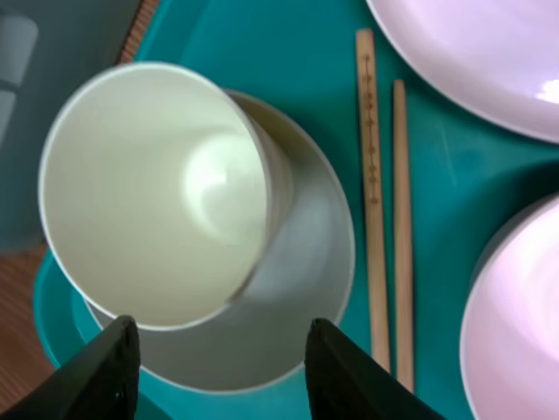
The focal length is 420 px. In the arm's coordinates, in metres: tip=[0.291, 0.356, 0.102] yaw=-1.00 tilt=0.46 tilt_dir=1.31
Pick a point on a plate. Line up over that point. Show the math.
Plate: pixel (509, 27)
Spot straight below the gripper: (292, 242)
Gap right in the picture ≈ 0.081 m
Gap up in the picture ≈ 0.088 m
Picture right, in the arm's axes = (cos(yaw), sin(yaw)) = (cos(-1.00), sin(-1.00)) = (0.540, -0.841)
Picture up, in the arm's axes = (-sin(yaw), cos(yaw)) = (0.841, 0.540)
Move = gap right × picture right + gap up × picture up = 0.081 × (0.540, -0.841) + 0.088 × (0.841, 0.540) = (0.118, -0.021) m
New position = tip + move = (0.291, 0.356) + (0.118, -0.021) = (0.409, 0.335) m
Distance to move = √(0.118² + (-0.021)²) = 0.120 m
Already lined up (within 0.02 m)? 0.120 ≥ 0.02, so no
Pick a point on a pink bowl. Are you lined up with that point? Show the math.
Pink bowl: pixel (549, 325)
Spot straight below the gripper: (292, 242)
Gap right in the picture ≈ 0.100 m
Gap up in the picture ≈ -0.024 m
Picture right, in the arm's axes = (cos(yaw), sin(yaw)) = (cos(-1.00), sin(-1.00)) = (0.540, -0.841)
Picture up, in the arm's axes = (-sin(yaw), cos(yaw)) = (0.841, 0.540)
Move = gap right × picture right + gap up × picture up = 0.100 × (0.540, -0.841) + (-0.024) × (0.841, 0.540) = (0.034, -0.097) m
New position = tip + move = (0.291, 0.356) + (0.034, -0.097) = (0.325, 0.259) m
Distance to move = √(0.034² + (-0.097)²) = 0.103 m
Lined up (within 0.02 m)? 0.103 ≥ 0.02, so no
